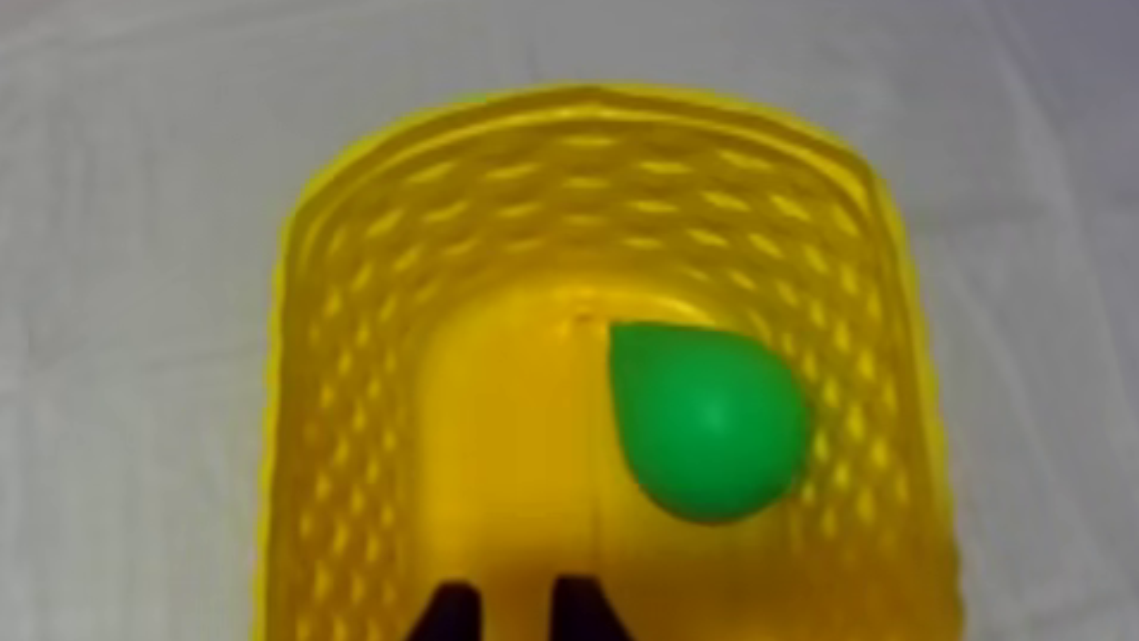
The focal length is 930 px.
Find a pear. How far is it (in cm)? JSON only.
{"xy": [708, 415], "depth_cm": 28.8}
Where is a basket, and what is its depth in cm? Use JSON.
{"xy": [356, 380], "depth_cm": 28.3}
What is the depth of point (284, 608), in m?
0.22
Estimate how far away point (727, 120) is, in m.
0.26
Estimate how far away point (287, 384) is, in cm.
23.5
